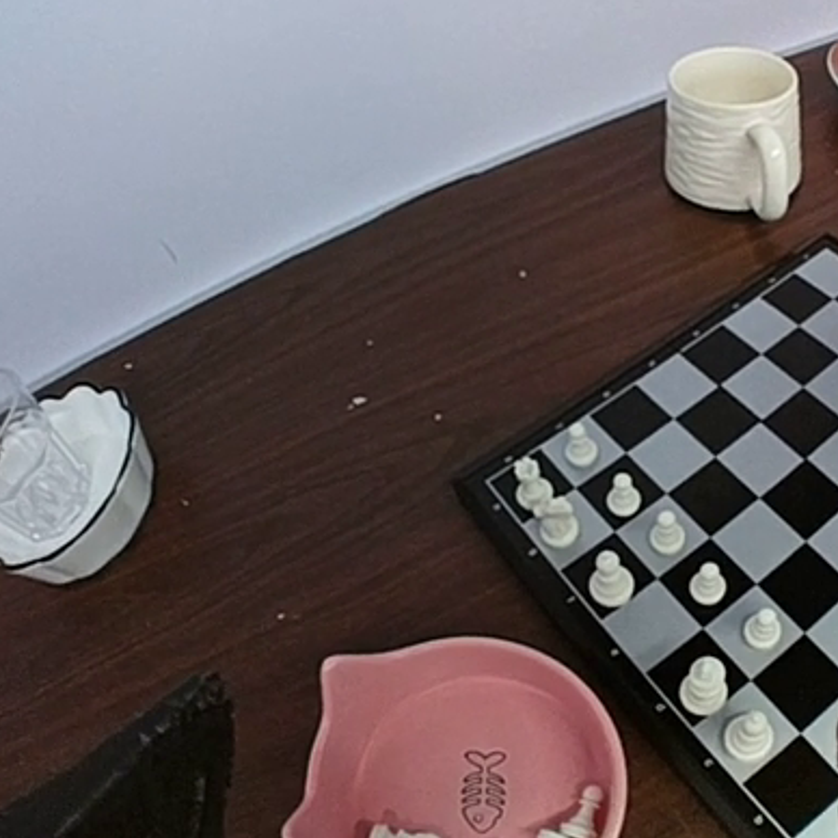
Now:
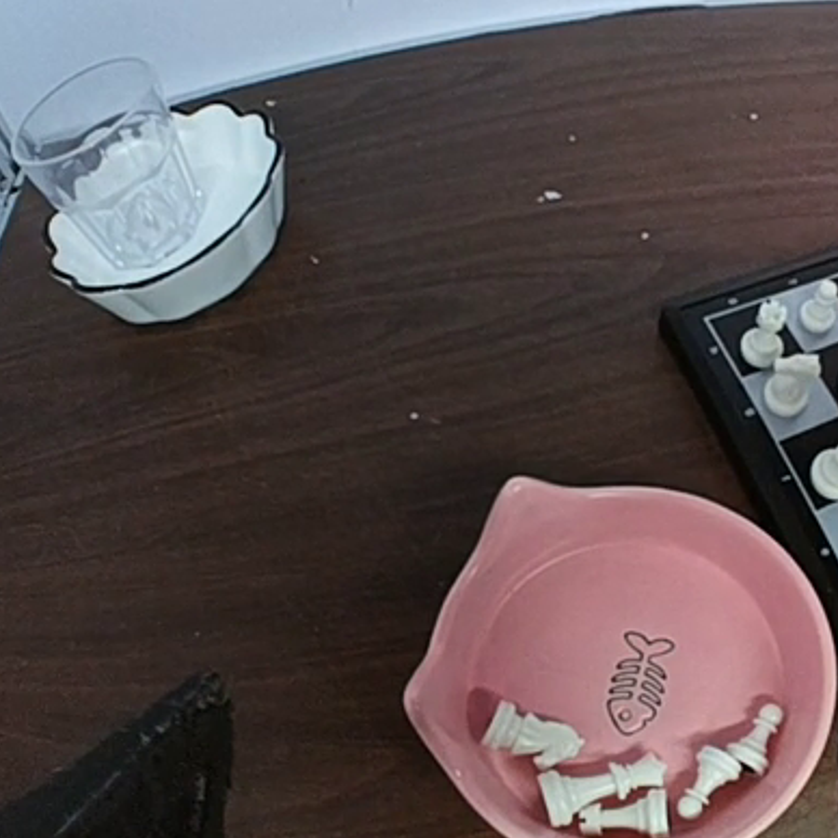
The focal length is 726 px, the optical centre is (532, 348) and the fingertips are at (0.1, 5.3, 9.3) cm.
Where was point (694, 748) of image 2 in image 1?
[535, 833]
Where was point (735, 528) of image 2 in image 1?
[521, 655]
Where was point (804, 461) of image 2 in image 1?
[583, 581]
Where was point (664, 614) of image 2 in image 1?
[492, 732]
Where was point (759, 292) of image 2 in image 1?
[532, 444]
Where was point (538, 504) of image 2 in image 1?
[356, 672]
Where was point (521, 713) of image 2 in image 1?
[393, 831]
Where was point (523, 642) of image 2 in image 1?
[387, 777]
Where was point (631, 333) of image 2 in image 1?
[436, 507]
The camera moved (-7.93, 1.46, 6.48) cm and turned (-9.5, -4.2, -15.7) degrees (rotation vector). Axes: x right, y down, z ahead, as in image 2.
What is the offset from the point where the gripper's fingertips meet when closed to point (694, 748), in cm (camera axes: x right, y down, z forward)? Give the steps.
In image 1: (535, 833)
Lens distortion: too large to triangulate
Depth ≈ 21.3 cm
Right of the camera ≈ 5.4 cm
Down from the camera ≈ 13.3 cm
From the fingertips = (right, down, depth) - fingertips = (5.4, 13.3, 21.3) - (0.1, 5.3, 9.3) = (5.3, 8.0, 12.0) cm
If I closed now, would that point be between the fingertips? no
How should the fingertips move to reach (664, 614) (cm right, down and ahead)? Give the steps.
In image 1: (492, 732)
Lens distortion: too large to triangulate
Depth ≈ 24.2 cm
Right of the camera ≈ 4.7 cm
Down from the camera ≈ 9.4 cm
From the fingertips = (right, down, depth) - fingertips = (4.7, 9.4, 24.2) - (0.1, 5.3, 9.3) = (4.6, 4.1, 14.9) cm
If I closed now, would that point be between the fingertips? no
